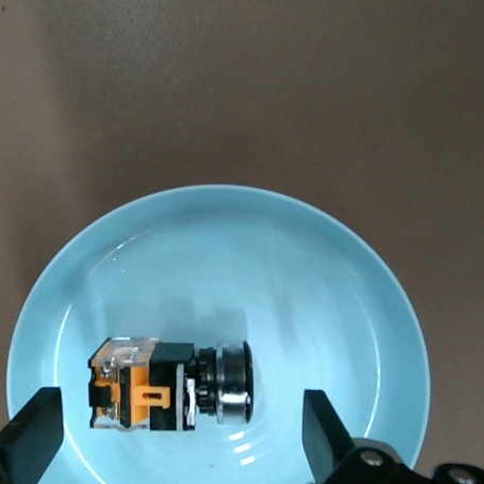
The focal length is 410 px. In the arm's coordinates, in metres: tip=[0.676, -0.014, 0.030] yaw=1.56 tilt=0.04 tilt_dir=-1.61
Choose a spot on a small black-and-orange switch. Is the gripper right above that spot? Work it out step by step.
Small black-and-orange switch: pixel (168, 385)
Spot straight below the gripper: (182, 412)
Error right in the image ~ -0.005 m
Error up in the image ~ 0.012 m
Image right, in the arm's axes = (cos(yaw), sin(yaw)) = (cos(1.56), sin(1.56)) = (0.011, 1.000)
Image up, in the arm's axes = (-sin(yaw), cos(yaw)) = (-1.000, 0.011)
Move = error right * image right + error up * image up = -0.005 * (0.011, 1.000) + 0.012 * (-1.000, 0.011) = (-0.012, -0.005) m
Target = tip + move = (0.676, -0.014) + (-0.012, -0.005) = (0.664, -0.019) m
Length of the move = sqrt((-0.012)**2 + (-0.005)**2) = 0.013 m
Lined up (within 0.02 m)? 0.013 < 0.02, so yes
